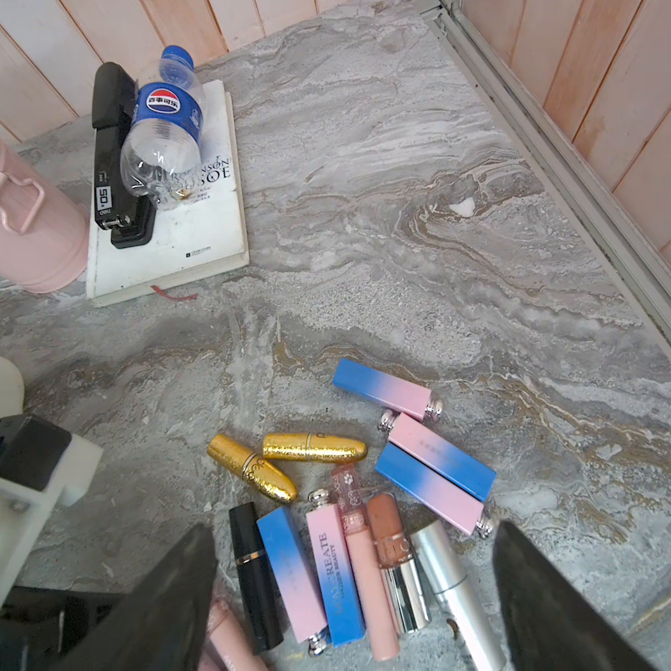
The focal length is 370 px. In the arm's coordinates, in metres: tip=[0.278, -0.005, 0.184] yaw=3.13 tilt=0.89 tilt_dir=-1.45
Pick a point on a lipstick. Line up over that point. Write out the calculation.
Lipstick: pixel (393, 546)
Going straight down, the gripper lands at: (399, 522)
Error right in the image ~ -0.004 m
Error up in the image ~ -0.013 m
Image right, in the arm's axes = (cos(yaw), sin(yaw)) = (cos(3.13), sin(3.13)) = (-1.000, 0.012)
Image up, in the arm's axes = (-sin(yaw), cos(yaw)) = (-0.012, -1.000)
Move = error right * image right + error up * image up = -0.004 * (-1.000, 0.012) + (-0.013) * (-0.012, -1.000) = (0.004, 0.013) m
Target = tip + move = (0.278, -0.005) + (0.004, 0.013) = (0.282, 0.008) m
Distance to move = sqrt(0.004**2 + 0.013**2) = 0.014 m
Lined up before the move (within 0.02 m)? 0.014 < 0.02, so yes
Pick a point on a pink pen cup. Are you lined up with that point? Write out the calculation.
Pink pen cup: pixel (2, 217)
Going straight down, the gripper lands at: (399, 522)
Error right in the image ~ -0.298 m
Error up in the image ~ 0.201 m
Image right, in the arm's axes = (cos(yaw), sin(yaw)) = (cos(3.13), sin(3.13)) = (-1.000, 0.012)
Image up, in the arm's axes = (-sin(yaw), cos(yaw)) = (-0.012, -1.000)
Move = error right * image right + error up * image up = -0.298 * (-1.000, 0.012) + 0.201 * (-0.012, -1.000) = (0.296, -0.205) m
Target = tip + move = (0.278, -0.005) + (0.296, -0.205) = (0.574, -0.210) m
Distance to move = sqrt(0.296**2 + (-0.205)**2) = 0.360 m
Lined up (within 0.02 m)? 0.360 >= 0.02, so no
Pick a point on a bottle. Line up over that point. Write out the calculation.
Bottle: pixel (159, 157)
Going straight down, the gripper lands at: (399, 522)
Error right in the image ~ -0.186 m
Error up in the image ~ 0.257 m
Image right, in the arm's axes = (cos(yaw), sin(yaw)) = (cos(3.13), sin(3.13)) = (-1.000, 0.012)
Image up, in the arm's axes = (-sin(yaw), cos(yaw)) = (-0.012, -1.000)
Move = error right * image right + error up * image up = -0.186 * (-1.000, 0.012) + 0.257 * (-0.012, -1.000) = (0.183, -0.259) m
Target = tip + move = (0.278, -0.005) + (0.183, -0.259) = (0.461, -0.264) m
Distance to move = sqrt(0.183**2 + (-0.259)**2) = 0.317 m
Lined up before the move (within 0.02 m)? 0.317 >= 0.02, so no
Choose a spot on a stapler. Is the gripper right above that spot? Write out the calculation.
Stapler: pixel (125, 215)
Going straight down, the gripper lands at: (399, 522)
Error right in the image ~ -0.229 m
Error up in the image ~ 0.226 m
Image right, in the arm's axes = (cos(yaw), sin(yaw)) = (cos(3.13), sin(3.13)) = (-1.000, 0.012)
Image up, in the arm's axes = (-sin(yaw), cos(yaw)) = (-0.012, -1.000)
Move = error right * image right + error up * image up = -0.229 * (-1.000, 0.012) + 0.226 * (-0.012, -1.000) = (0.226, -0.229) m
Target = tip + move = (0.278, -0.005) + (0.226, -0.229) = (0.504, -0.234) m
Distance to move = sqrt(0.226**2 + (-0.229)**2) = 0.322 m
Lined up (within 0.02 m)? 0.322 >= 0.02, so no
